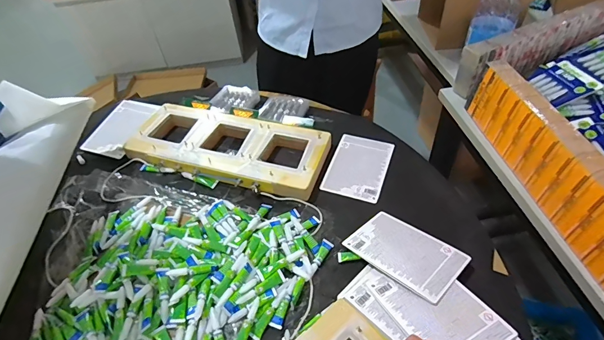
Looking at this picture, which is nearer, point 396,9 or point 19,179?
point 19,179

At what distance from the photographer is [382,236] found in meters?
0.605

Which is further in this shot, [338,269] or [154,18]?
[154,18]

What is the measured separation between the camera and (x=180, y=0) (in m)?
2.175

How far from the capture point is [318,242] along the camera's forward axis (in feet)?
2.017

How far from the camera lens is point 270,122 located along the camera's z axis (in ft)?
2.586

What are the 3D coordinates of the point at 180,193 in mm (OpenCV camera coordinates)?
(-244, 47, 716)

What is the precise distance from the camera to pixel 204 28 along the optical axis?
2.338 meters

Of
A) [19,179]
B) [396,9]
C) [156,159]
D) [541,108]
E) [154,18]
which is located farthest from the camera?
[154,18]

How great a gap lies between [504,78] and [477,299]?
45.1 cm

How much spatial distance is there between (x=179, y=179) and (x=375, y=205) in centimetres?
40.3

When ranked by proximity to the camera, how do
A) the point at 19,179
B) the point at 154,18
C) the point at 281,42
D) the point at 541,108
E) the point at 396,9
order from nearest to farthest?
the point at 19,179
the point at 541,108
the point at 281,42
the point at 396,9
the point at 154,18

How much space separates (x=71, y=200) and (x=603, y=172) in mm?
934

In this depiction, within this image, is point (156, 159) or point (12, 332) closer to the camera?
point (12, 332)

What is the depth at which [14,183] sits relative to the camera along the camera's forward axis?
1.679ft

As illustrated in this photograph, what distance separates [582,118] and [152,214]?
84.6 centimetres

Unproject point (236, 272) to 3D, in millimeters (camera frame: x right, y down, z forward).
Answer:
(-103, 160, 559)

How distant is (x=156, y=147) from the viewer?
763 mm

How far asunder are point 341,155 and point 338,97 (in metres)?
0.372

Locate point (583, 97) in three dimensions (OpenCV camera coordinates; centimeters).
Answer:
(56.3, -14.6, 71.1)

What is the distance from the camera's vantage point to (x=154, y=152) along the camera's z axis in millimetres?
754

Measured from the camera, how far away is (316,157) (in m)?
0.709

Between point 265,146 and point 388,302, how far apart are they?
0.390 m
